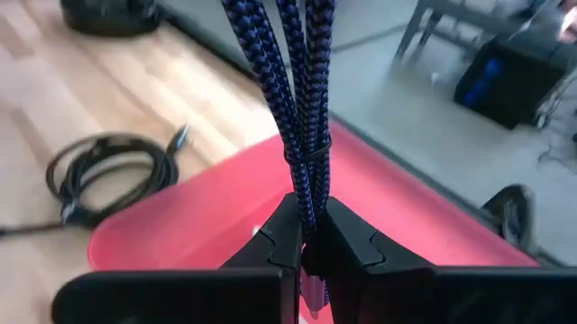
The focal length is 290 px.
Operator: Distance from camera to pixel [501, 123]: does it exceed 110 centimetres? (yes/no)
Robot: Yes
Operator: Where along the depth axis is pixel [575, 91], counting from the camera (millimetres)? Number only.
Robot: 2615
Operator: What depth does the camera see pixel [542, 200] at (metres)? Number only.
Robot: 1.612
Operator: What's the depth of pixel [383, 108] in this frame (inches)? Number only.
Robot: 79.3
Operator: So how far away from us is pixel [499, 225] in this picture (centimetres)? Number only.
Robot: 25.7
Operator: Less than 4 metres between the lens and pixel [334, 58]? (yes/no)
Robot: Yes
